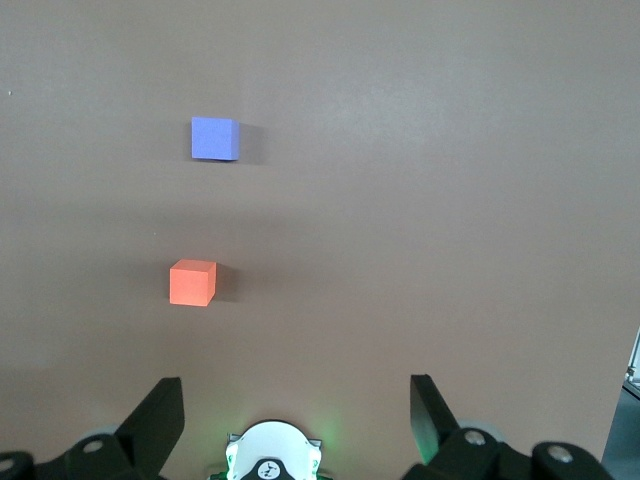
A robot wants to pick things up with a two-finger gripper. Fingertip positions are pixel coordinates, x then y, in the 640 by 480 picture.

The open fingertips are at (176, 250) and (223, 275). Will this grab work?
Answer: No

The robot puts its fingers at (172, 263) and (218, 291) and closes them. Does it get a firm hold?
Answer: Yes

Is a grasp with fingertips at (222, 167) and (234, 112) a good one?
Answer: Yes

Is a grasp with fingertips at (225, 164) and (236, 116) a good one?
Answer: Yes

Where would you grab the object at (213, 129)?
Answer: [[215, 111], [219, 165]]

